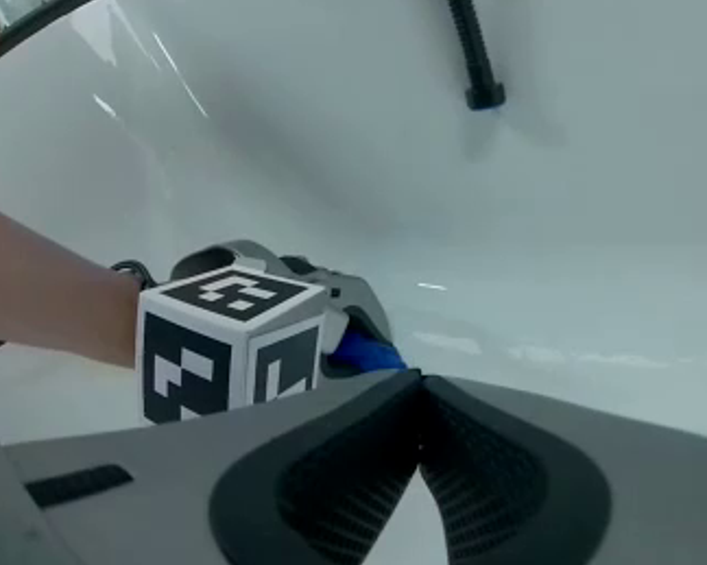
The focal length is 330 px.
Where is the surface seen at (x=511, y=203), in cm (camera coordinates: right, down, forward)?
(11.2, -5.4, 21.1)

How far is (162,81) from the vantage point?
1.101 feet

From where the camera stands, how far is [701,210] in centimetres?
13.0

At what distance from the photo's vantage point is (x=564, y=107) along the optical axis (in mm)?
148

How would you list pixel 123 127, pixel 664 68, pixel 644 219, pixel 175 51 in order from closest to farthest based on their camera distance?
pixel 664 68 → pixel 644 219 → pixel 175 51 → pixel 123 127

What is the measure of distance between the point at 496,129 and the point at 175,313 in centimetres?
20.3

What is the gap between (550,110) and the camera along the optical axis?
6.05 inches

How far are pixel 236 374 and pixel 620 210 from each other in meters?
0.231

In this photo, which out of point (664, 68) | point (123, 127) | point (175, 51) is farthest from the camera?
point (123, 127)

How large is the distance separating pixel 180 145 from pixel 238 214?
11.6 centimetres

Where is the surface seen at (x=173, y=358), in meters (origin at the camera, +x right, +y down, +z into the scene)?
(-0.072, 0.032, 0.131)

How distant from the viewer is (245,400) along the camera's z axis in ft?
0.410

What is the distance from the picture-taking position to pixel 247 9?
229 mm

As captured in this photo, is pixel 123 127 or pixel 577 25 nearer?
pixel 577 25

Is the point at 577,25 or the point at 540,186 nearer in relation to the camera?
the point at 577,25

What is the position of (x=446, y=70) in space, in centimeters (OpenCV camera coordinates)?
(5.6, -13.5, 17.6)

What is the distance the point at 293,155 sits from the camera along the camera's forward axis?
0.316 m

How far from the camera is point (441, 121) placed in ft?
0.667

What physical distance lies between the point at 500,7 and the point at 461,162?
10.9 cm

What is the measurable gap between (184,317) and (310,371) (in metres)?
0.067

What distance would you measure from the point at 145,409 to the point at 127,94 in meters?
0.392

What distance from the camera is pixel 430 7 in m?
0.153

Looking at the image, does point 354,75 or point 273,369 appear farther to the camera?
point 354,75
